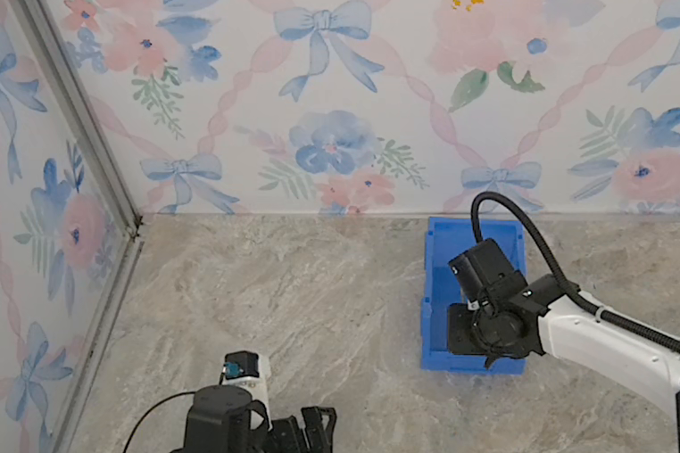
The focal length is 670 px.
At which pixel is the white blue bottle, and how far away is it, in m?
(244, 368), 0.743 m
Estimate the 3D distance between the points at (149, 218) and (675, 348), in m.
0.993
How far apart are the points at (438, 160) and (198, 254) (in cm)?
45.3
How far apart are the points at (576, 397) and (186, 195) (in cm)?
77.7
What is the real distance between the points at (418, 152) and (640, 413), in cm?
55.8
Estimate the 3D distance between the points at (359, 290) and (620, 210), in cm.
52.0
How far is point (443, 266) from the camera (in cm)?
113.4
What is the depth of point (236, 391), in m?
0.676
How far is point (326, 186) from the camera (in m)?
1.210
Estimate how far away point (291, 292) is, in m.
1.123
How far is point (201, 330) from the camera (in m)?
1.076
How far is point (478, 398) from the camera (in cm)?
99.7
